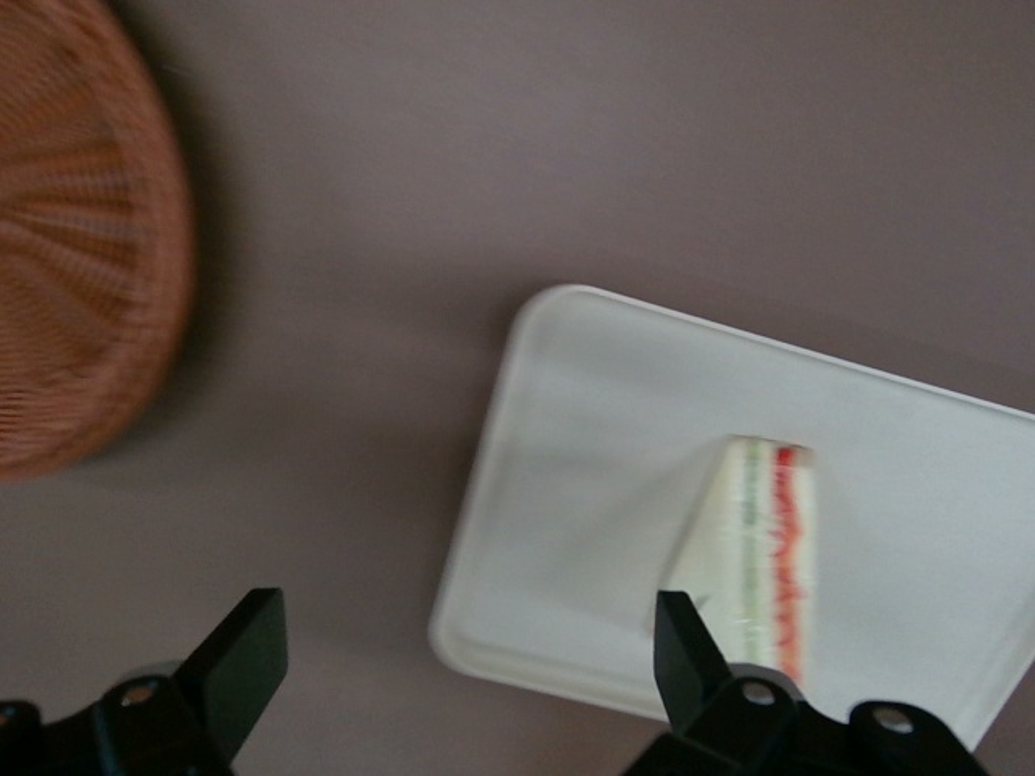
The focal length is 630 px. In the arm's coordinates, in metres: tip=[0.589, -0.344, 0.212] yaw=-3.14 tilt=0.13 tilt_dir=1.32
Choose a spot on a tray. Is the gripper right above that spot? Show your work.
Tray: at (599, 419)
Where the gripper would land: (509, 385)
Offset right in the image: about 0.052 m
Offset up in the image: about -0.021 m
Image right, in the arm's axes = (cos(yaw), sin(yaw)) = (cos(-3.14), sin(-3.14)) = (-1.000, -0.002)
Image up, in the arm's axes = (-sin(yaw), cos(yaw)) = (0.002, -1.000)
Move = offset right * image right + offset up * image up = 0.052 * (-1.000, -0.002) + (-0.021) * (0.002, -1.000) = (-0.052, 0.021) m
Target = tip + move = (0.589, -0.344) + (-0.052, 0.021) = (0.537, -0.323) m
Distance to move = sqrt((-0.052)^2 + 0.021^2) = 0.056 m
Lined up (within 0.02 m)? 0.056 >= 0.02, so no
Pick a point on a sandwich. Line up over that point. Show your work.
Sandwich: at (762, 548)
Where the gripper would land: (509, 385)
Offset right in the image: about 0.133 m
Offset up in the image: about -0.074 m
Image right, in the arm's axes = (cos(yaw), sin(yaw)) = (cos(-3.14), sin(-3.14)) = (-1.000, -0.002)
Image up, in the arm's axes = (-sin(yaw), cos(yaw)) = (0.002, -1.000)
Move = offset right * image right + offset up * image up = 0.133 * (-1.000, -0.002) + (-0.074) * (0.002, -1.000) = (-0.133, 0.074) m
Target = tip + move = (0.589, -0.344) + (-0.133, 0.074) = (0.456, -0.270) m
Distance to move = sqrt((-0.133)^2 + 0.074^2) = 0.152 m
Lined up before moving (within 0.02 m)? 0.152 >= 0.02, so no
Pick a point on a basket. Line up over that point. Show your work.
Basket: at (71, 244)
Where the gripper would land: (509, 385)
Offset right in the image: about -0.230 m
Offset up in the image: about 0.080 m
Image right, in the arm's axes = (cos(yaw), sin(yaw)) = (cos(-3.14), sin(-3.14)) = (-1.000, -0.002)
Image up, in the arm's axes = (-sin(yaw), cos(yaw)) = (0.002, -1.000)
Move = offset right * image right + offset up * image up = -0.230 * (-1.000, -0.002) + 0.080 * (0.002, -1.000) = (0.230, -0.080) m
Target = tip + move = (0.589, -0.344) + (0.230, -0.080) = (0.819, -0.424) m
Distance to move = sqrt(0.230^2 + (-0.080)^2) = 0.244 m
Lined up before moving (within 0.02 m)? 0.244 >= 0.02, so no
